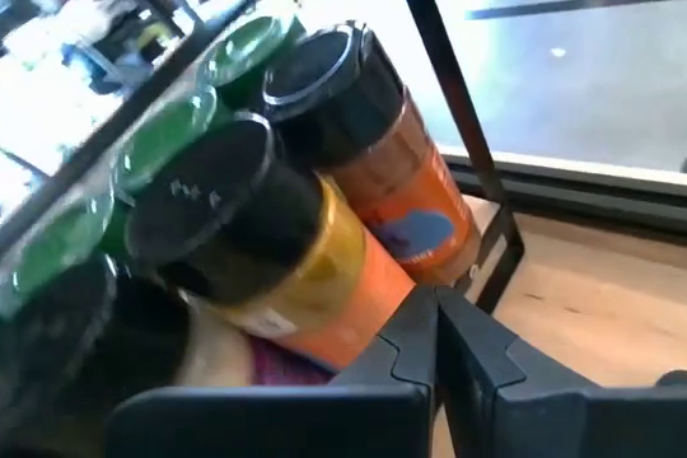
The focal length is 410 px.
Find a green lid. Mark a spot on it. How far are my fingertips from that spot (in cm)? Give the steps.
Where the fingertips would meet: at (437, 300), depth ≈ 10.9 cm
Green lid: at (180, 122), depth ≈ 13.5 cm
Ahead = object depth − fingertip depth = 13.5 − 10.9 = 2.6 cm
Right of the fingertips ≈ -8.2 cm
Down from the fingertips ≈ -5.4 cm
Straight-line distance = √(ahead² + right² + down²) = √(2.6² + (-8.2)² + (-5.4)²) = 10.2 cm
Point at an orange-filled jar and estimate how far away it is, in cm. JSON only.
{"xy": [341, 110], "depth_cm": 11.5}
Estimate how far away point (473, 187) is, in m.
0.251
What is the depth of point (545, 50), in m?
1.556
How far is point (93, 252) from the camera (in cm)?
11.3
